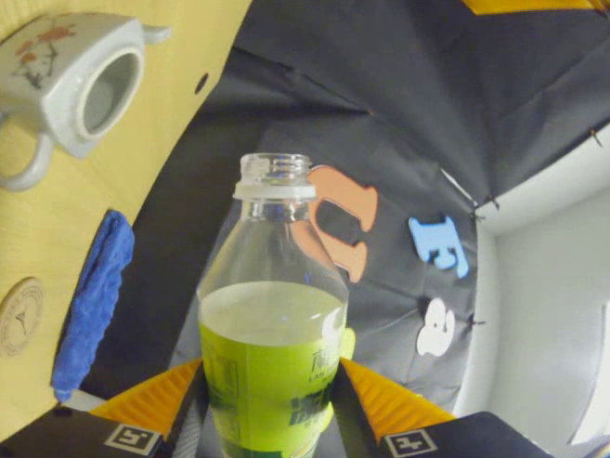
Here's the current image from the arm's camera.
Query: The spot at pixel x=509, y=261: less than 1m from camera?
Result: no
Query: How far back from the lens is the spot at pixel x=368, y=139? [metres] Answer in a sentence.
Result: The range from the camera to the spot at pixel x=368, y=139 is 1.050m.
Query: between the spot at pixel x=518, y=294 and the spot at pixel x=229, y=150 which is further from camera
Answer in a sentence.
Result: Depth comparison of the spot at pixel x=518, y=294 and the spot at pixel x=229, y=150: the farther is the spot at pixel x=518, y=294.
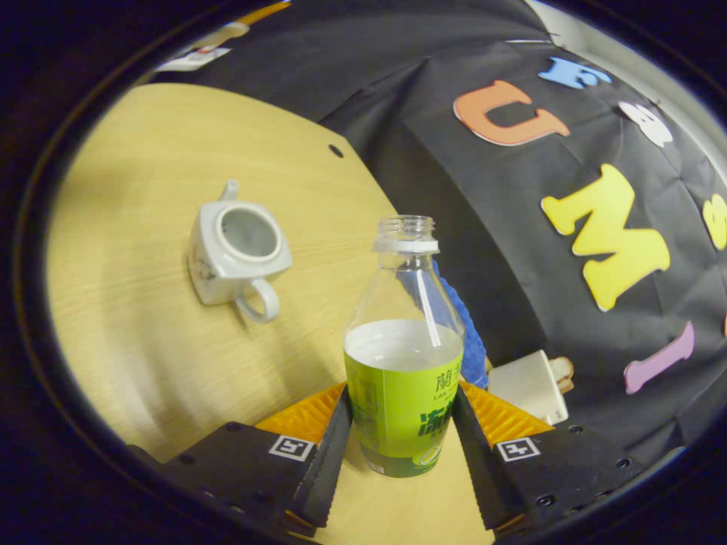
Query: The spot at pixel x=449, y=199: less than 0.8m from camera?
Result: yes
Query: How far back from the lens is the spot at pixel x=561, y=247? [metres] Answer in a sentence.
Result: The range from the camera to the spot at pixel x=561, y=247 is 0.454m.
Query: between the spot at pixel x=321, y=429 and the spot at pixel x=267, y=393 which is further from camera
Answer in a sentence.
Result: Depth comparison of the spot at pixel x=321, y=429 and the spot at pixel x=267, y=393: the farther is the spot at pixel x=267, y=393.
